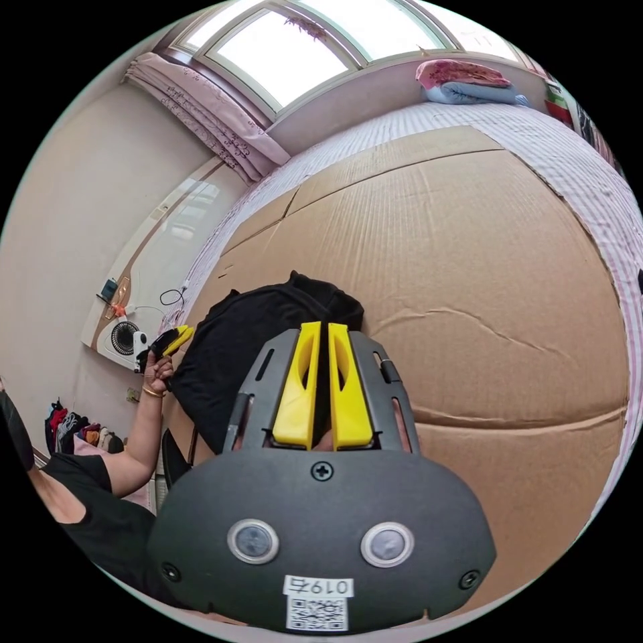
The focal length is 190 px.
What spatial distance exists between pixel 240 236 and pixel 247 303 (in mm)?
766

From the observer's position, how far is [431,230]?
270 millimetres

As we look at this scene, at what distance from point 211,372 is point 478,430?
1.849 feet

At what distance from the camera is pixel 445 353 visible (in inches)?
7.52

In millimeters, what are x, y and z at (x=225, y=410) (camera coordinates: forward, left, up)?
(344, 206, -178)

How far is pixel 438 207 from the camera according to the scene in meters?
0.28

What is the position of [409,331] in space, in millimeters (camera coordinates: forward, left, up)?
(230, -113, -6)

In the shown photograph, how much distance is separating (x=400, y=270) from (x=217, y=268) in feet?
3.52

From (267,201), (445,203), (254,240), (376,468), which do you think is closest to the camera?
(376,468)

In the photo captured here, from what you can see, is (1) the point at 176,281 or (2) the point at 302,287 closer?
(2) the point at 302,287

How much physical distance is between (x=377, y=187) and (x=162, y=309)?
6.187 feet

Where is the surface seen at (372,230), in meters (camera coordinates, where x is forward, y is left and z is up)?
(0.356, -0.104, 0.201)

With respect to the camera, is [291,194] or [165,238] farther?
[165,238]

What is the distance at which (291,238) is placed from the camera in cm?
55.7

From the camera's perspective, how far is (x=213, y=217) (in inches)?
70.33

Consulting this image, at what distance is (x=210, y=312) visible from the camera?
0.66 m

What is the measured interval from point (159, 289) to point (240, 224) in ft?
3.36

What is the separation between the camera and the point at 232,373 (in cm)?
39.5

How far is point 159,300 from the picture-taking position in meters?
1.35

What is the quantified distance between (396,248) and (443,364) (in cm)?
21.2

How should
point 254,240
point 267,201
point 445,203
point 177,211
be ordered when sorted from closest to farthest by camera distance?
point 445,203 < point 254,240 < point 267,201 < point 177,211

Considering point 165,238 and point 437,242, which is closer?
point 437,242

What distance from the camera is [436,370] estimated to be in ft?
0.62
